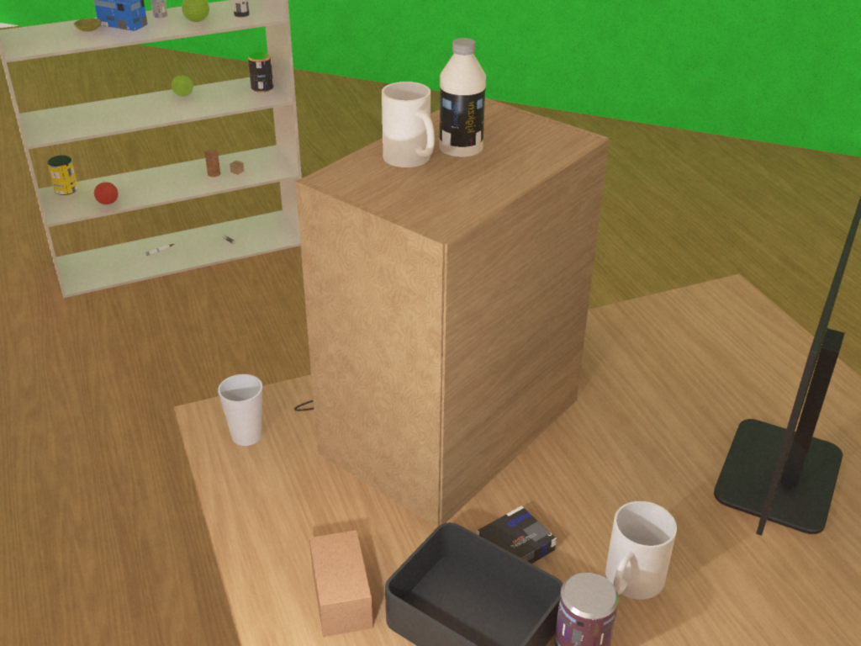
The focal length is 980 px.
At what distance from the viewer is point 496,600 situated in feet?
4.55

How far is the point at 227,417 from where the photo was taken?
161.2 cm

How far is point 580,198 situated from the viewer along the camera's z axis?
4.750ft

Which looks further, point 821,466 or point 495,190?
point 821,466

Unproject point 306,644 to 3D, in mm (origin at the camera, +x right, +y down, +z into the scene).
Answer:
(-167, 434, 1330)

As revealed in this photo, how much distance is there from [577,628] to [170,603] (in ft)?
4.14

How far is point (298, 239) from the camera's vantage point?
11.451ft

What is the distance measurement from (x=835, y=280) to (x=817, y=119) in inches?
120.60

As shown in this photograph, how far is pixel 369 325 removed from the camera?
1378 mm

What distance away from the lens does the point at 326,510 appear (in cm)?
152.8

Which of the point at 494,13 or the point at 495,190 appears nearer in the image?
the point at 495,190

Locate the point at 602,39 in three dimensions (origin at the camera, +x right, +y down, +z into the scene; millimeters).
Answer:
(730, -1205, 4182)

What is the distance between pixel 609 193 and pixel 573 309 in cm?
231.2

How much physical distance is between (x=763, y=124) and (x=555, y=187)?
3.09 meters

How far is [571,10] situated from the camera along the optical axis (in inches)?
163.84

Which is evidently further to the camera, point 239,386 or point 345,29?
point 345,29

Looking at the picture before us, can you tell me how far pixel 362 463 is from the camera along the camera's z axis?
1555 millimetres
